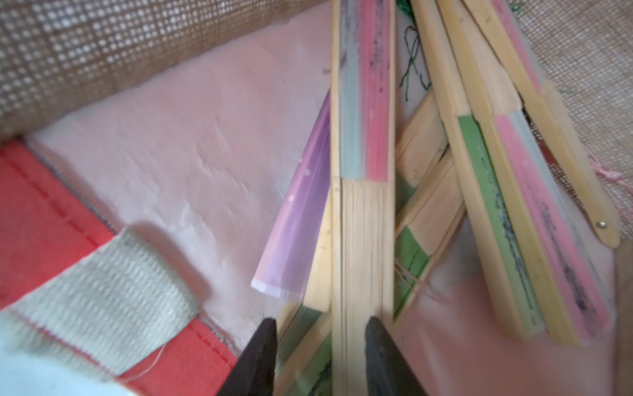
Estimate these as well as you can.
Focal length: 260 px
What is the Euclidean distance between the spot at (200,277) and the spot at (245,25)?
a. 10.4 cm b. 14.6 cm c. 7.4 cm
-> a
What's the range from the camera to the spot at (211,62)?
a. 17.4 cm b. 11.2 cm c. 7.2 cm d. 27.0 cm
-> b
Say the depth of the spot at (483,52).
a. 3.5 cm b. 5.4 cm c. 13.1 cm d. 8.4 cm
-> c
How far does the spot at (495,217) lie from the point of view of this shot?
a. 6.1 cm b. 13.1 cm c. 27.9 cm
-> b
Can you tell if the spot at (245,25) is closer to the camera than the spot at (18,222)?
a. No b. Yes
-> a
depth from camera for the spot at (329,276)
a. 10.4 cm b. 6.3 cm
-> a
